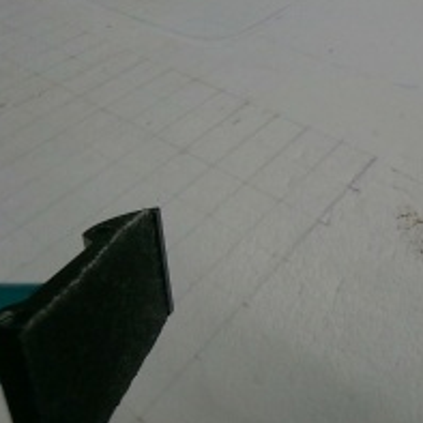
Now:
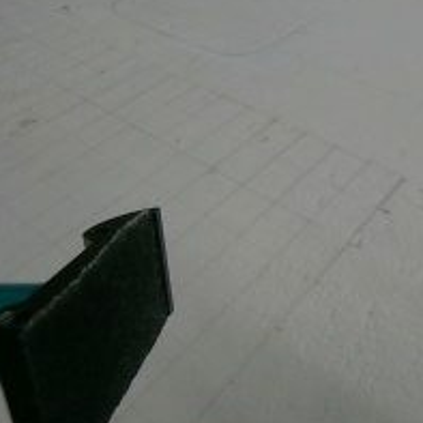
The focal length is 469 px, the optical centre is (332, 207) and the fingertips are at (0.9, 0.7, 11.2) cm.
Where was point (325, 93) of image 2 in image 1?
[298, 76]
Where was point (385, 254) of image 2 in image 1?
[354, 231]
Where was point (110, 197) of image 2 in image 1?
[79, 180]
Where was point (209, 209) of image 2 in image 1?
[179, 190]
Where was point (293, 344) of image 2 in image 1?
[259, 320]
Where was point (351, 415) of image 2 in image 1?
[316, 387]
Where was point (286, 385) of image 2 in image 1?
[252, 359]
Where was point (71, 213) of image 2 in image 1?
[39, 196]
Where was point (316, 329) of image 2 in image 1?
[283, 305]
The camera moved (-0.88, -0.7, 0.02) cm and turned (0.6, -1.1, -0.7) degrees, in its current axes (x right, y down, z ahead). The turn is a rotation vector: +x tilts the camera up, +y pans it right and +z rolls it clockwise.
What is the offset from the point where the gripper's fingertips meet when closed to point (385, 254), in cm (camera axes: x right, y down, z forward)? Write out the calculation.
Same point in image 1: (354, 231)
Lens distortion: small
Without the rotation = (354, 231) rotated by (-0.6, 1.1, 0.7) degrees = (363, 236)
Parallax in x = 363 - 385 = -22 px
Pixels from centre = 363 - 332 = 31 px
Depth = (focal length × move right - pixels from centre × move ahead) / parallax = (469 × (-0.88) - 31 × 0.02) / (-22) = (-412.72 - 0.62) / (-22) = -413.34 / (-22) = 18.8 cm
Right of the camera = (x - centre x) × depth / focal length = (385 - 332) × 18.8 / 469 = 2.1 cm
Down from the camera = (y - centre y) × depth / focal length = (254 - 207) × 18.8 / 469 = 1.9 cm
Offset = (right, down, depth) - fingertips = (2.1, 1.9, 18.8) - (0.9, 0.7, 11.2) = (1.2, 1.2, 7.6) cm
Would the fingertips close on that exact spot? no
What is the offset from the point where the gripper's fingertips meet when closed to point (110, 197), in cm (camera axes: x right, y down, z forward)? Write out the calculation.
Same point in image 1: (79, 180)
Lens distortion: small
Without the rotation = (79, 180) rotated by (-0.6, 1.1, 0.7) degrees = (91, 182)
Parallax in x = 91 - 110 = -19 px
Pixels from centre = 91 - 332 = -241 px
Depth = (focal length × move right - pixels from centre × move ahead) / parallax = (469 × (-0.88) - (-241) × 0.02) / (-19) = (-412.72 - (-4.82)) / (-19) = -407.9 / (-19) = 21.5 cm
Right of the camera = (x - centre x) × depth / focal length = (110 - 332) × 21.5 / 469 = -10.2 cm
Down from the camera = (y - centre y) × depth / focal length = (197 - 207) × 21.5 / 469 = -0.5 cm
Offset = (right, down, depth) - fingertips = (-10.2, -0.5, 21.5) - (0.9, 0.7, 11.2) = (-11.1, -1.2, 10.3) cm
Would the fingertips close on that exact spot? no
